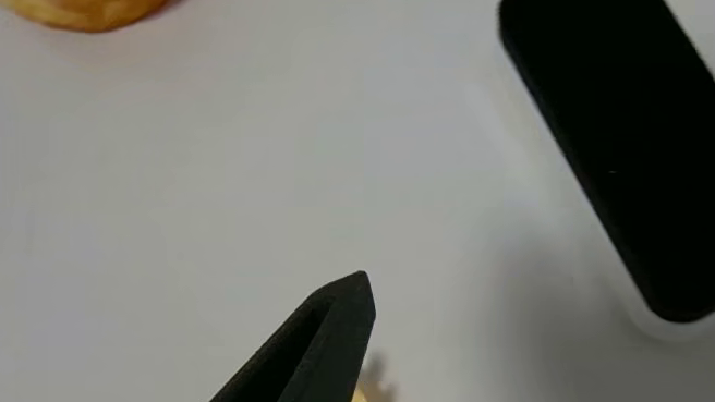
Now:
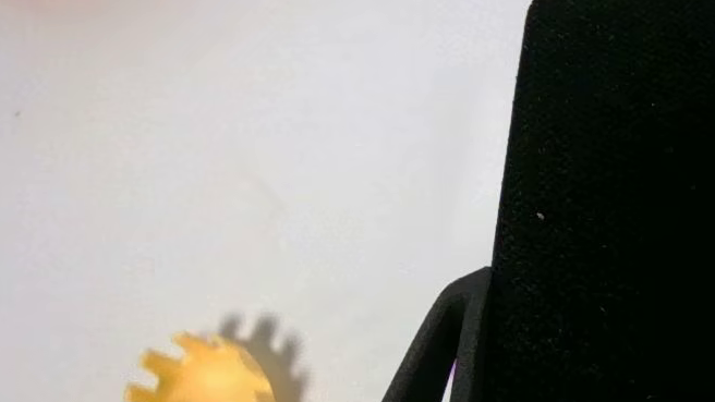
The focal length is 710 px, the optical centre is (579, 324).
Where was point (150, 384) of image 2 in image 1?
out of view
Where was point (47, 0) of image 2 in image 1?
[118, 54]
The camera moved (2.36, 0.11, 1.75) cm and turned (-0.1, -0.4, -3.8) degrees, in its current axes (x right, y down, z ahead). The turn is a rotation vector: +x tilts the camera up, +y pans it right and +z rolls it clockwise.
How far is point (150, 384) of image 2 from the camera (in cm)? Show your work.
Same point in image 1: out of view, so can't triangulate
Estimated depth ~ 21.6 cm
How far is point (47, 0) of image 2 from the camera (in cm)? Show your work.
Same point in image 1: (118, 54)
Lens distortion: small
With the camera's turn undone = (118, 54) rotated by (0.1, 0.4, 3.8) degrees = (144, 24)
Shift in x = 144 - 47 = 97 px
Pixels from centre = 144 - 579 = -435 px
Depth = (focal length * move right - pixels from centre * move ahead) / shift = (710 * 2.36 - (-435) * 1.75) / 97 = (1675.6 - (-761.25)) / 97 = 2436.85 / 97 = 25.1 cm
